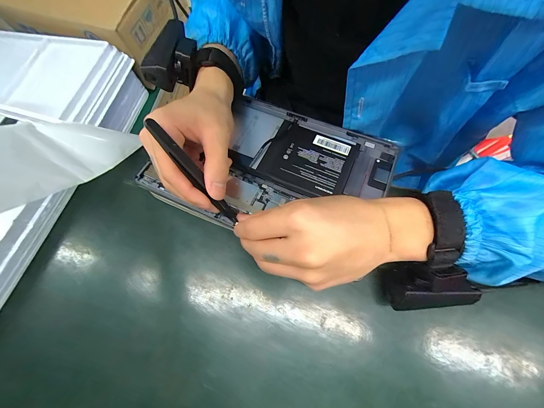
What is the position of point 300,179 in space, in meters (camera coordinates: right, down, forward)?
(0.031, -0.027, 0.264)

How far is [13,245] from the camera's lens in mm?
247

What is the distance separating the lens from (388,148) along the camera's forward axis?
280 mm

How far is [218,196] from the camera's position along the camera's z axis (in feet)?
0.690

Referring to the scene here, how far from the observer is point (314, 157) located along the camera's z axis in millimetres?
277

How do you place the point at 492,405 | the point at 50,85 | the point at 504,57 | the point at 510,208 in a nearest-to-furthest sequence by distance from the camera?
the point at 504,57 < the point at 510,208 < the point at 492,405 < the point at 50,85

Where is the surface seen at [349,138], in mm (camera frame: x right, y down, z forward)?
(95, -80, 289)

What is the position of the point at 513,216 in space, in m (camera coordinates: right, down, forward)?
(0.178, 0.009, 0.175)

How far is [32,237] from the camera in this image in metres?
0.259

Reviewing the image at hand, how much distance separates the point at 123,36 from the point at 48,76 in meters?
0.200

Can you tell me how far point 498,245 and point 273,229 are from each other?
0.565 ft

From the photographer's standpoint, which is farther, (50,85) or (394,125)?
(50,85)

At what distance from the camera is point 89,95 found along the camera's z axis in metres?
0.469

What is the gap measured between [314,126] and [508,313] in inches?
11.31

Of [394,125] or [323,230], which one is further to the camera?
[394,125]

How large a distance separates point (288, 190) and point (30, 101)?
24.29 inches

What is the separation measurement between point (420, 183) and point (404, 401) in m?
0.279

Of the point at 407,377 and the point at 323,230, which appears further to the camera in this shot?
the point at 407,377

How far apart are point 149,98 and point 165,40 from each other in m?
0.448

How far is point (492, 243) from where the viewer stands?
18.4 cm

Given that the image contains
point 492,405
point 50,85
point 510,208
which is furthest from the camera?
point 50,85

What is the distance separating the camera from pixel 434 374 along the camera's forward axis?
0.221 meters

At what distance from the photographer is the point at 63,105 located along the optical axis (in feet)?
1.903
